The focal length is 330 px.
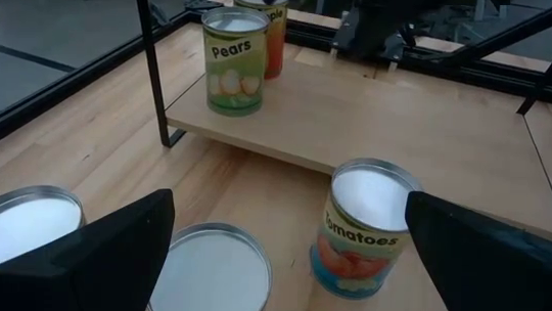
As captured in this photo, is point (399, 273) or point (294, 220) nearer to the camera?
point (399, 273)

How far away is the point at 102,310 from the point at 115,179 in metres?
0.311

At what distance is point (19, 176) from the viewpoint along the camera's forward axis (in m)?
0.337

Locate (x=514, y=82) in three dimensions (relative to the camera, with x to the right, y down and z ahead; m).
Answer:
(0.407, -0.125, 0.569)

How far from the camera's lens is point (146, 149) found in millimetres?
384

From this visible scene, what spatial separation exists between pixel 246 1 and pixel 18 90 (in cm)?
213.1

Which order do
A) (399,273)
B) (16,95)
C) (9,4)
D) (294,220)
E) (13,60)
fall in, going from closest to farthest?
(399,273), (294,220), (16,95), (13,60), (9,4)

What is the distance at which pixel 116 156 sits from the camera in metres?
0.373

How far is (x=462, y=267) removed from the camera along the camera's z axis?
0.084 m

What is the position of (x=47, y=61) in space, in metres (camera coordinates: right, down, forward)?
(-1.543, -0.632, 2.166)

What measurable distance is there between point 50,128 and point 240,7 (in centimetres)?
27.4

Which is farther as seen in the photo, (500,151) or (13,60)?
(13,60)

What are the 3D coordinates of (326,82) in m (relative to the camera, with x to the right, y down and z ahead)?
(0.068, -0.099, 0.448)

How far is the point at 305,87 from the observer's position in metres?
0.431

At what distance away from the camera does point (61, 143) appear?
379 mm

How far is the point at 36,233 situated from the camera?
18.9 centimetres

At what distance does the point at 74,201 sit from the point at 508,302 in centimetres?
22.4

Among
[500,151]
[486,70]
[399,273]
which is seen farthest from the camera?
[486,70]

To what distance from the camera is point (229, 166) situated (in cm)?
37.7

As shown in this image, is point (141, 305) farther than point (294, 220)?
No

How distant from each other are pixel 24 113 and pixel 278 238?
0.352 m

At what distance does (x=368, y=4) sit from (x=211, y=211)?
8.98 inches

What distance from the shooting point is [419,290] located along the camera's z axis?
11.33 inches
